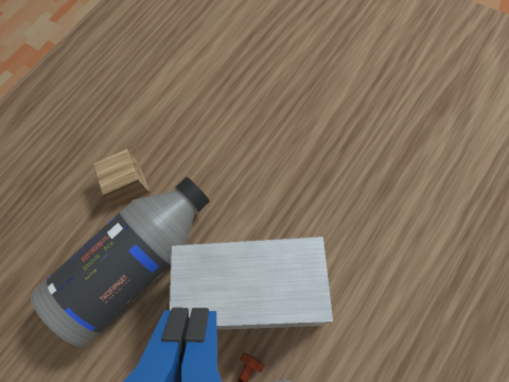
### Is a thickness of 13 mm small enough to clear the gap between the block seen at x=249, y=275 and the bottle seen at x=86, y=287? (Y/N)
N

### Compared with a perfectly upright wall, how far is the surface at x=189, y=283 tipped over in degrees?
90°

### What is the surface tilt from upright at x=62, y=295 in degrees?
88°

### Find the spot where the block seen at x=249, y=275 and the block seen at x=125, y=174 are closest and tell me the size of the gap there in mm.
86 mm

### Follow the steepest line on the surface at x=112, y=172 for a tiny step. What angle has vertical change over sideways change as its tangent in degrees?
0°

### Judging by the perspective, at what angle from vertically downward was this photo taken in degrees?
22°

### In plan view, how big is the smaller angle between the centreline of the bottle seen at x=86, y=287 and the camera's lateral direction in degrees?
46°

